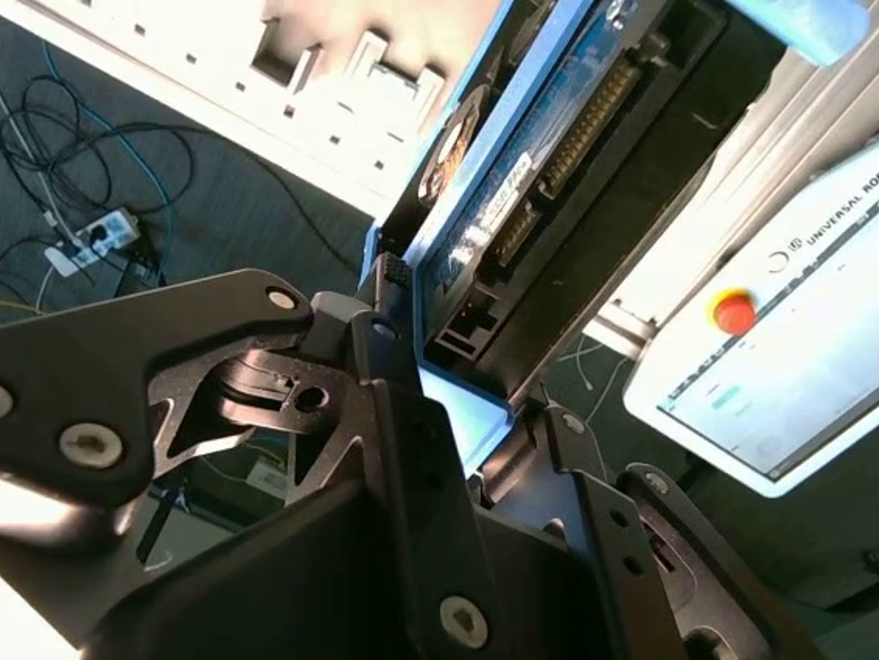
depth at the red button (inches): 19.2
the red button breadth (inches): 1.3
